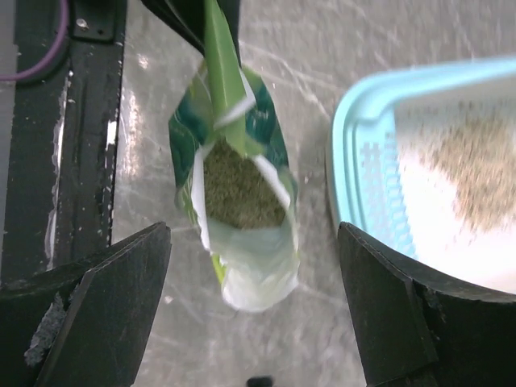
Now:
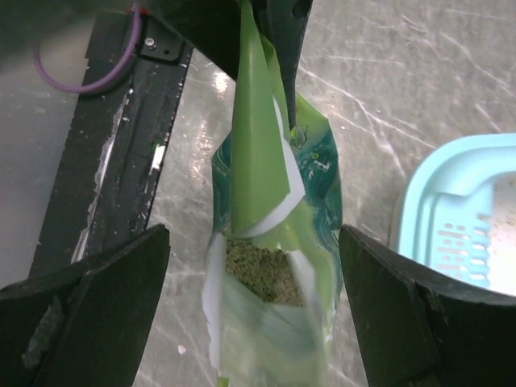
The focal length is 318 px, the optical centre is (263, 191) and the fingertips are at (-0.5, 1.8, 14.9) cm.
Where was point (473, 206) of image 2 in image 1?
[382, 127]
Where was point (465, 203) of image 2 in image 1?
[376, 126]
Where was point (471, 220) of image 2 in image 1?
[382, 138]
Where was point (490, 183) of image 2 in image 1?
[391, 108]
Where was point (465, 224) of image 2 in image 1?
[378, 141]
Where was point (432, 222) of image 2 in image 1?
[355, 144]
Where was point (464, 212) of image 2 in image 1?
[376, 132]
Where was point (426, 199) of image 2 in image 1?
[347, 127]
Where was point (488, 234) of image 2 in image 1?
[395, 148]
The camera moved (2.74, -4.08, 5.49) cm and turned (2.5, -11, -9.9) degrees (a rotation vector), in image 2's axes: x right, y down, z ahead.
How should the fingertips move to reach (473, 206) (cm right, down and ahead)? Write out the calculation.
Match in image 1: (382, 127)
Lens distortion: small
Without the rotation = (382, 127) rotated by (-2.5, 11, 9.9) degrees = (466, 165)
Shift in y = 165 - 206 = -41 px
Pixels from centre = 165 - 191 = -26 px
Depth = (focal length × move down - pixels from centre × move ahead) / shift = (318 × (-4.08) - (-26) × 5.49) / (-41) = (-1297.44 - (-142.74)) / (-41) = -1154.7 / (-41) = 28.2 cm
Right of the camera ≈ 18.8 cm
Down from the camera ≈ 1.4 cm
Offset = (right, down, depth) - fingertips = (18.8, 1.4, 28.2) - (-0.5, 1.8, 14.9) = (19.3, -0.4, 13.3) cm
Between the fingers? no
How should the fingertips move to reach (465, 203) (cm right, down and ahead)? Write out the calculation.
Match in image 1: (376, 126)
Lens distortion: small
Without the rotation = (376, 126) rotated by (-2.5, 11, 9.9) degrees = (459, 162)
Shift in y = 162 - 203 = -41 px
Pixels from centre = 162 - 191 = -29 px
Depth = (focal length × move down - pixels from centre × move ahead) / shift = (318 × (-4.08) - (-29) × 5.49) / (-41) = (-1297.44 - (-159.21)) / (-41) = -1138.23 / (-41) = 27.8 cm
Right of the camera = (x - centre x) × depth / focal length = (465 - 263) × 27.8 / 318 = 17.7 cm
Down from the camera = (y - centre y) × depth / focal length = (203 - 191) × 27.8 / 318 = 1.0 cm
Offset = (right, down, depth) - fingertips = (17.7, 1.0, 27.8) - (-0.5, 1.8, 14.9) = (18.2, -0.8, 12.9) cm
Between the fingers? no
